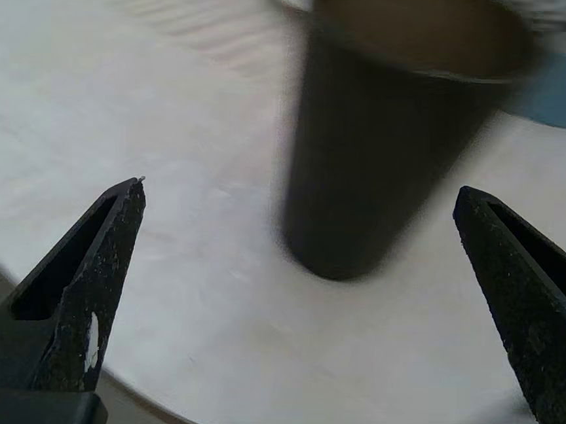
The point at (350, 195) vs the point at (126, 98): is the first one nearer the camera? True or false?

true

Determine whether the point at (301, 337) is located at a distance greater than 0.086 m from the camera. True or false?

true

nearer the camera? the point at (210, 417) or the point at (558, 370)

the point at (558, 370)

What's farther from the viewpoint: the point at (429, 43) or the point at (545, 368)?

the point at (429, 43)

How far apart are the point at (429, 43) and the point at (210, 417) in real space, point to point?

about 0.16 m

